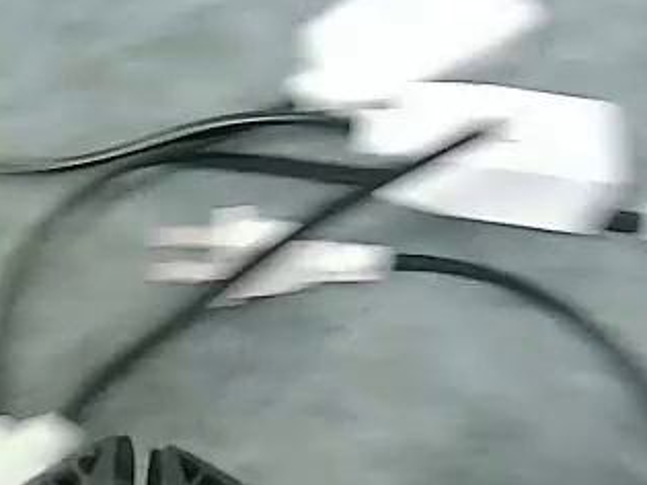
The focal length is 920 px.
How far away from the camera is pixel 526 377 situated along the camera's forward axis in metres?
0.23

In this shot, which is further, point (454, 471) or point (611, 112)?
point (611, 112)

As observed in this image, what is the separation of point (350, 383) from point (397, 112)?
0.223 ft

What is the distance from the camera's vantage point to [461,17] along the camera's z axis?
0.24 metres

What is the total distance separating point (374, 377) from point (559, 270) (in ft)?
0.18

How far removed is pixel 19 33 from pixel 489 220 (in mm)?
142

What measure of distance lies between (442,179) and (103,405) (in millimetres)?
99

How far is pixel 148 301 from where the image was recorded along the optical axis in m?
0.23

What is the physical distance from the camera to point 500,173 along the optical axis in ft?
0.74

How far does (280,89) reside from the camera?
26.0 cm

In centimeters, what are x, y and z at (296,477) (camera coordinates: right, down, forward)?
(-0.6, 5.6, 21.8)

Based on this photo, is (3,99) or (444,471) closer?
(444,471)

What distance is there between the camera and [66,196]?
0.804 ft

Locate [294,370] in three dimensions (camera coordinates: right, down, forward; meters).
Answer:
(-0.007, 0.032, 0.228)

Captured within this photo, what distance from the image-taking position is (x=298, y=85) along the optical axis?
0.853 feet

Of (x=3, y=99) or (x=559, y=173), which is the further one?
(x=3, y=99)

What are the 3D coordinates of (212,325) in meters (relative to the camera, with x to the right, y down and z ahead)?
(-0.028, 0.021, 0.232)

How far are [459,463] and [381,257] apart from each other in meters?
0.06

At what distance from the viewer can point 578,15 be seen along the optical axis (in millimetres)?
271

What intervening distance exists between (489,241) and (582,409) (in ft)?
0.15

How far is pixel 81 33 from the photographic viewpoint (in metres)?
0.27
